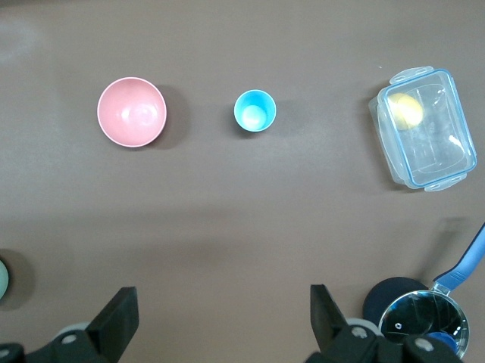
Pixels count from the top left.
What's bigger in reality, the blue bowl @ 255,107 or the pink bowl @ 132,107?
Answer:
the pink bowl
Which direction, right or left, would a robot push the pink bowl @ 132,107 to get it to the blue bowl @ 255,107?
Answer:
right
